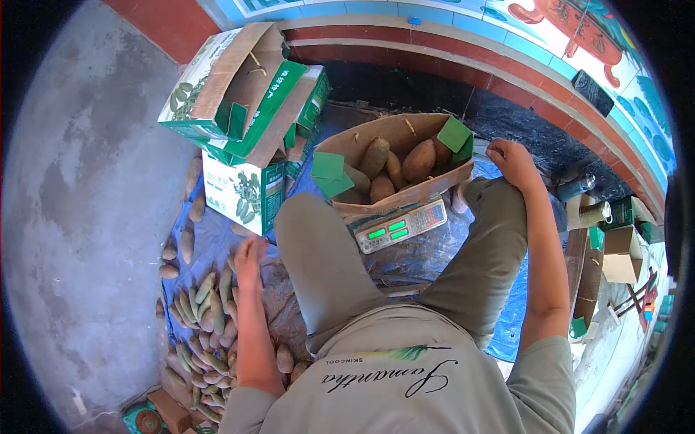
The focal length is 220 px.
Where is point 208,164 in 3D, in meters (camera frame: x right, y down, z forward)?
(-0.507, -0.231, 0.717)

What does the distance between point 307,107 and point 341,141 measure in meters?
0.23

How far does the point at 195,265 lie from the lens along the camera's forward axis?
0.88 m

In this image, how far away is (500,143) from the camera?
30.3 cm

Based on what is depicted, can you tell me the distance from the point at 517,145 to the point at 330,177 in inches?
15.30

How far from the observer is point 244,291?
0.39m

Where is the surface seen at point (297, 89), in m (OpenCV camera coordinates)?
(-0.145, -0.441, 0.616)

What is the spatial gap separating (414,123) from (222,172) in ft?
2.10

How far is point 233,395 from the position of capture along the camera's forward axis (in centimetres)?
23.4

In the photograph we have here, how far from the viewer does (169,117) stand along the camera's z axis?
39.6cm

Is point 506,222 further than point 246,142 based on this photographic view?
No

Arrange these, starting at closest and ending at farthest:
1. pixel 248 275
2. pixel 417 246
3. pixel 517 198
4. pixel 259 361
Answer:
pixel 517 198 < pixel 259 361 < pixel 248 275 < pixel 417 246

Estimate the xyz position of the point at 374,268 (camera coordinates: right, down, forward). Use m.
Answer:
(0.118, 0.155, 0.788)

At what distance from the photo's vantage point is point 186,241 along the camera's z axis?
34.41 inches

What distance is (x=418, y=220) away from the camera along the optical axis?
71.3 centimetres

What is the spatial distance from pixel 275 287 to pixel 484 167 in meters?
0.94

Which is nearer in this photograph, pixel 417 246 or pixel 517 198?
pixel 517 198

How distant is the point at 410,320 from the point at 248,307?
30.4 centimetres

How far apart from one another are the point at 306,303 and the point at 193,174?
0.95m

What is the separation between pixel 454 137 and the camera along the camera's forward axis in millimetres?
449

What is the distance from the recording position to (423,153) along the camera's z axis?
50.7cm

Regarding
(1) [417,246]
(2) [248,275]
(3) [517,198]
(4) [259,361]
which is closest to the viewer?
(3) [517,198]

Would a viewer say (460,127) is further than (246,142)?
No
